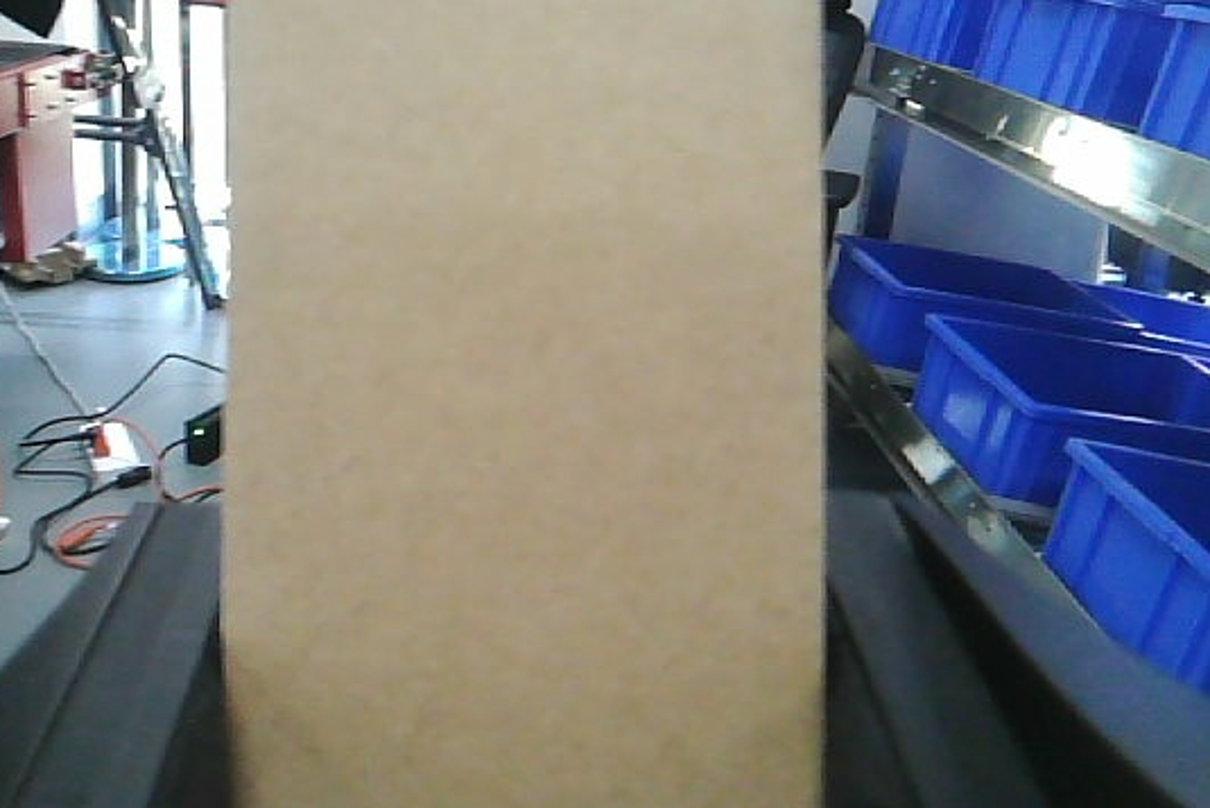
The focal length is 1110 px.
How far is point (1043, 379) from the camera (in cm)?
181.0
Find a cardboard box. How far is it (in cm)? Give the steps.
Pixel: (528, 256)
Edge pixels: (229, 303), (822, 303)
Apparent size = 822 - 229 = 593 px
True size ≈ 4.4 cm
Distance from the camera = focal length * true size / apparent size = 1110 * 4.4 / 593 = 8.2 cm
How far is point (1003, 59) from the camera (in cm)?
163.7
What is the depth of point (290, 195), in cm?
8.3
